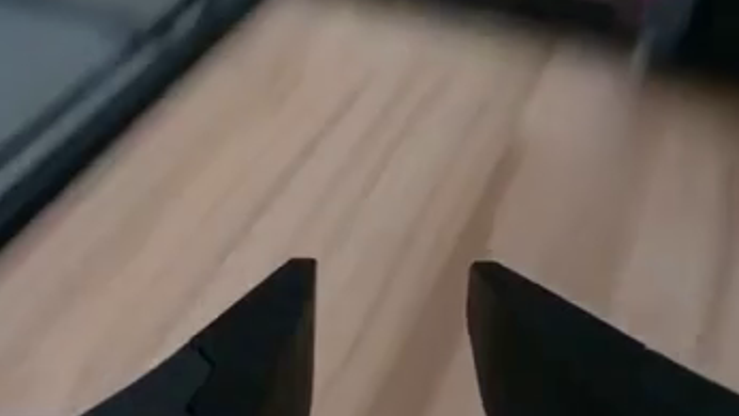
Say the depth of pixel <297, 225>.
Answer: Looks like 0.420 m.
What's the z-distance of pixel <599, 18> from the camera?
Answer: Around 0.531 m.
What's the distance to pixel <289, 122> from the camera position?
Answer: It's 0.480 m away.
